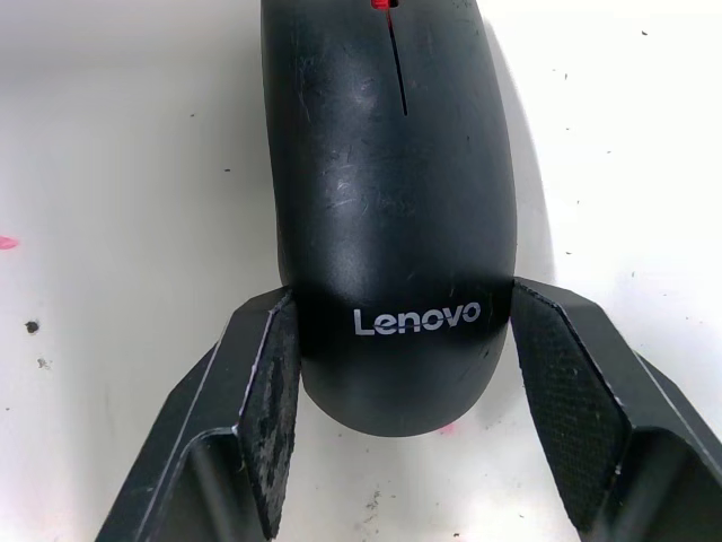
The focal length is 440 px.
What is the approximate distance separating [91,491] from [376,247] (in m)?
0.106

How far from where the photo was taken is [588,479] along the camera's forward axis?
6.6 cm

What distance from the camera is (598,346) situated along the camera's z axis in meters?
0.066

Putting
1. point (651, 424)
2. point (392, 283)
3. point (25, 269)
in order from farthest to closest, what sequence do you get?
point (25, 269) → point (392, 283) → point (651, 424)

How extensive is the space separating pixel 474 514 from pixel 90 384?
0.112m

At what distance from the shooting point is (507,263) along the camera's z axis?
0.097 meters

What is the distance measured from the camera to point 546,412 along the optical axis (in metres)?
0.080

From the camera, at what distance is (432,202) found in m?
0.087

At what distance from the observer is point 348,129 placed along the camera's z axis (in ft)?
0.292

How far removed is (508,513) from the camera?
0.404ft

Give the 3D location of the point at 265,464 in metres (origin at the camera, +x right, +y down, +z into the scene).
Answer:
(-0.014, 0.029, 0.066)

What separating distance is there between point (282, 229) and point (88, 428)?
0.082m

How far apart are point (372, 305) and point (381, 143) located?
3.2 cm

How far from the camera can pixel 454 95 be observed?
0.094 meters

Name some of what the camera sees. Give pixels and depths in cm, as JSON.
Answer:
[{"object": "mouse cover", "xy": [384, 192], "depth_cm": 8.7}]

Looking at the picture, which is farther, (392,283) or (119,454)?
(119,454)

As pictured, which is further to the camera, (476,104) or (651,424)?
(476,104)

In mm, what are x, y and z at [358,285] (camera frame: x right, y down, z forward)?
(-1, 3, 85)
